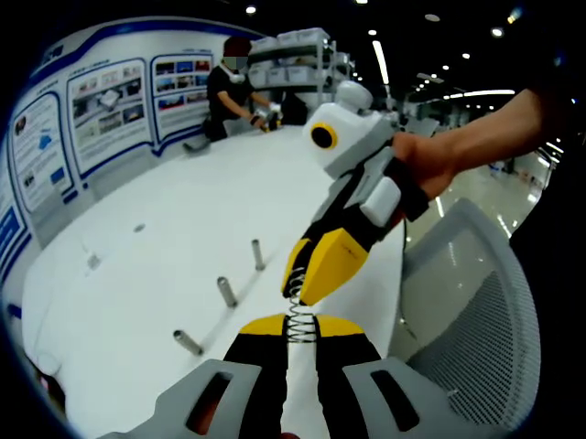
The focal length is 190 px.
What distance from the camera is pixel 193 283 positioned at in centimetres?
27.9

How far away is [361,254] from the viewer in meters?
0.12

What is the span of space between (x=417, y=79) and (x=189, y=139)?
20.350 feet

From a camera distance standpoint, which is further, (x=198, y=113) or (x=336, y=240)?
(x=198, y=113)

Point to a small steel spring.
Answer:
(298,315)

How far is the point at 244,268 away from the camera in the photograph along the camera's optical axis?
0.31 metres

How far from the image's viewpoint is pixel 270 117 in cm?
136.6

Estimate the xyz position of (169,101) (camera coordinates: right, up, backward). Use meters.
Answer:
(-1.453, 1.405, -1.558)

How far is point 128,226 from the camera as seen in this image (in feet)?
1.33

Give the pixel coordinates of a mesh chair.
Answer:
(467, 311)

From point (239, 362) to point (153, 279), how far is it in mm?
326

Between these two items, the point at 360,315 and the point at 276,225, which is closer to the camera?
the point at 360,315

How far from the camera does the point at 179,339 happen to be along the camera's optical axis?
5.93 inches

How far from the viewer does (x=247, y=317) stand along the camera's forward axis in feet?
0.78

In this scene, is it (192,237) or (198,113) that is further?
(198,113)

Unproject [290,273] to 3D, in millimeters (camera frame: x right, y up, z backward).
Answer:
(-4, -35, -134)

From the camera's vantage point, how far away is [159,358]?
0.541ft

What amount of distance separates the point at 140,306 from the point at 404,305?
443mm

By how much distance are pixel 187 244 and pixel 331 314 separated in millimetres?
305
